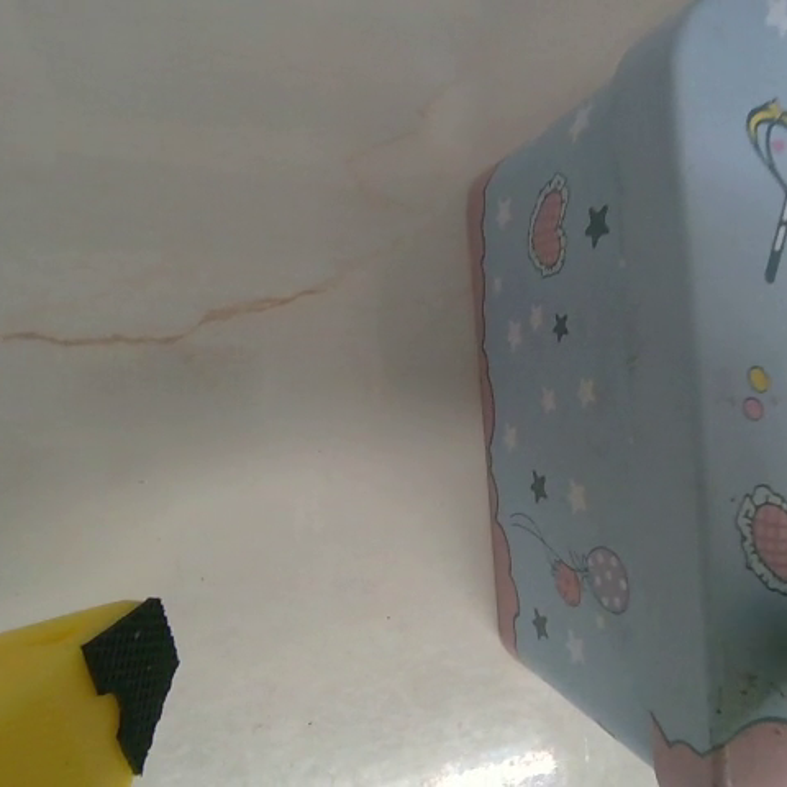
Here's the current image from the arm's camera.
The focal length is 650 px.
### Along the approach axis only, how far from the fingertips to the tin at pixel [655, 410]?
Approximately 1.3cm.

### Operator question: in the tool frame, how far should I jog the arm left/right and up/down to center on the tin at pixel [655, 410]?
Right 2.4cm / up 2.9cm.

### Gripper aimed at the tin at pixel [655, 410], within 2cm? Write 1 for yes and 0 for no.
0

